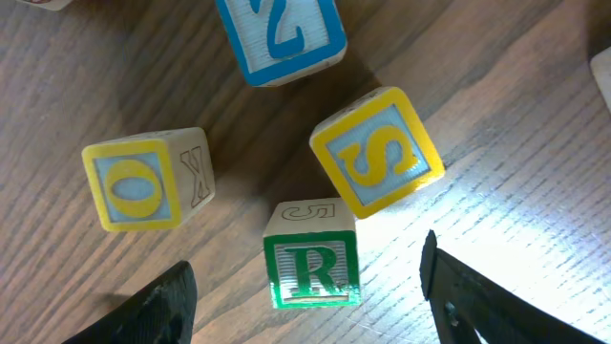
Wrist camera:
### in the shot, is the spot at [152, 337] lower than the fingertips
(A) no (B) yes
B

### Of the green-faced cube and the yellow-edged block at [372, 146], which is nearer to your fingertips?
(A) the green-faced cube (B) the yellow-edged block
A

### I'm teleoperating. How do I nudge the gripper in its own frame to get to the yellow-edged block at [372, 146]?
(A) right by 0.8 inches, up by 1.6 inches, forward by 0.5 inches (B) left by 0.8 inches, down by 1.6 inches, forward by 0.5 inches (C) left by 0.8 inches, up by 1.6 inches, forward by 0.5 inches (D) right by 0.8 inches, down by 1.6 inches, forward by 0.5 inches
A

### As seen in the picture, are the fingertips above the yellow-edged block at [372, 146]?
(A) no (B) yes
A

